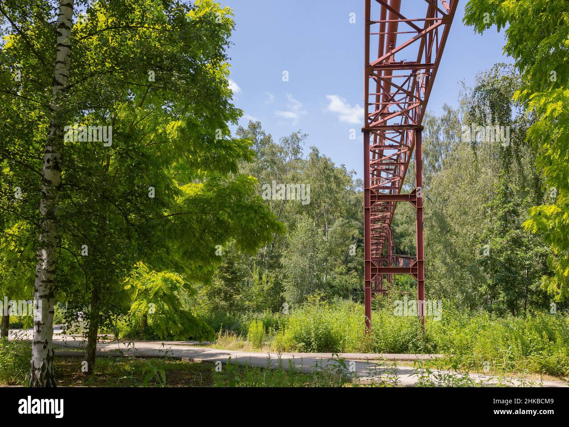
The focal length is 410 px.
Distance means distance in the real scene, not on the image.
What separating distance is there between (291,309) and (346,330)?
15395 millimetres

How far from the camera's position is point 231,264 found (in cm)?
2195

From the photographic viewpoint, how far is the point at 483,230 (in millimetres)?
23456

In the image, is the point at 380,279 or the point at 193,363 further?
the point at 380,279

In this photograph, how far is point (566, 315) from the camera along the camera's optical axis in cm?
1382

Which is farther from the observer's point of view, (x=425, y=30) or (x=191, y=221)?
(x=425, y=30)

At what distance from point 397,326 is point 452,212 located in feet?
62.7

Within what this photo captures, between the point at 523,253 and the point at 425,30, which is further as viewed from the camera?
the point at 523,253

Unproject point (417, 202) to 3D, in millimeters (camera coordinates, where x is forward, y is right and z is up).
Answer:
(14357, 4696, 386)

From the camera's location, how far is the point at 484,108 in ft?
59.6

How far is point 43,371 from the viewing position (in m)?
5.74

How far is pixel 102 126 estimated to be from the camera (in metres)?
6.77

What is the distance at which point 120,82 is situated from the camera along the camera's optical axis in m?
6.48

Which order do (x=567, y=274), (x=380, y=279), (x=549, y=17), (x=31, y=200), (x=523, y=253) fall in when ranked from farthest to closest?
(x=380, y=279) > (x=523, y=253) > (x=567, y=274) > (x=549, y=17) > (x=31, y=200)

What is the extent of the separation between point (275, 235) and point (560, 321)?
2657cm

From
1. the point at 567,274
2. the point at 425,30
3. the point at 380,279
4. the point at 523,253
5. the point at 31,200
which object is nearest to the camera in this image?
the point at 31,200

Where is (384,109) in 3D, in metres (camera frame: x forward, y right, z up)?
(14.31, 3.50, 3.65)

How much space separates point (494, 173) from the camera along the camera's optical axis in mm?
25856

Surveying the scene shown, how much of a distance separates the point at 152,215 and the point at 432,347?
9.48 m

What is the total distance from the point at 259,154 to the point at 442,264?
21.5 metres

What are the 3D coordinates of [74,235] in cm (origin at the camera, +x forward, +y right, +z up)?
(608, -313, -33)

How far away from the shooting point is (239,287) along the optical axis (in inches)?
873

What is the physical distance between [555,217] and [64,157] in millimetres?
9240
